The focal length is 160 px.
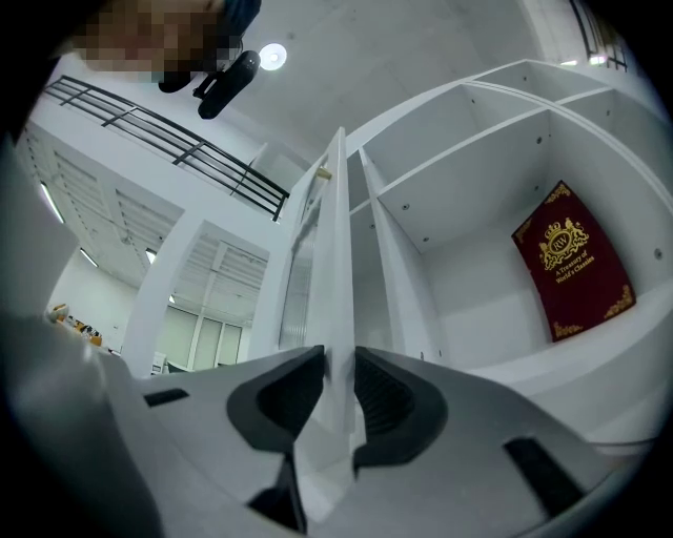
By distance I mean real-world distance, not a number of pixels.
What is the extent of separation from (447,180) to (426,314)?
25.7 cm

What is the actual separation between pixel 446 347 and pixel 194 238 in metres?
1.90

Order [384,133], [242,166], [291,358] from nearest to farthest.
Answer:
[291,358]
[384,133]
[242,166]

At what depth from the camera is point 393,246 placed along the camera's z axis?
249mm

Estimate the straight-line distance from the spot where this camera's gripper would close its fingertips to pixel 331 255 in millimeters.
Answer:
75

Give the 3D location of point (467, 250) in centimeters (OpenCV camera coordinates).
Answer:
(33.2, -4.3, 34.4)

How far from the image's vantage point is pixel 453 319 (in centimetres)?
31.4

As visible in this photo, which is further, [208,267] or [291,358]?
[208,267]

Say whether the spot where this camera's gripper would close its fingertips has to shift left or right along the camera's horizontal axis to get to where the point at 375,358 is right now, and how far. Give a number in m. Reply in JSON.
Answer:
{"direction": "right", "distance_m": 0.029}

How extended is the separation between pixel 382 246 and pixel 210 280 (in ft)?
11.28

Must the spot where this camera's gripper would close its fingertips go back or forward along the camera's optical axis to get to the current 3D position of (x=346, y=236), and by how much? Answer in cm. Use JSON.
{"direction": "forward", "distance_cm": 4.6}

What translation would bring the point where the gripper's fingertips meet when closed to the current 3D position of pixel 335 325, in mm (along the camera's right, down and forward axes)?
(5, -8, 13)

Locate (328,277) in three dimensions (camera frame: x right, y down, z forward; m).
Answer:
(-0.009, 0.010, 0.143)

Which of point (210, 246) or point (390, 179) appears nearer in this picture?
point (390, 179)

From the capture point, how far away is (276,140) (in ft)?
9.45

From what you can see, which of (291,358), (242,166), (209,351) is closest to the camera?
(291,358)

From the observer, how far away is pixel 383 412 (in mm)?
65

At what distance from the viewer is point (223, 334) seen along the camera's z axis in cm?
518.9

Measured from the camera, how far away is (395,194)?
0.28m

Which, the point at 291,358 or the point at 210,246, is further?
the point at 210,246

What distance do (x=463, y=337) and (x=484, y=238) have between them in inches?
9.97

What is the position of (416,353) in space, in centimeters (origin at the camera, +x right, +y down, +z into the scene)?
(9.8, 10.8, 17.3)

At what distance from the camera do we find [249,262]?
7.542 feet

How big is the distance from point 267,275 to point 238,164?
6.747 feet

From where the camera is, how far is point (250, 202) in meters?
2.10

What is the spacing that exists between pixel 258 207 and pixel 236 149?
5.583 feet

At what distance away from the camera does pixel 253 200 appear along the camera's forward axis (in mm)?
2099
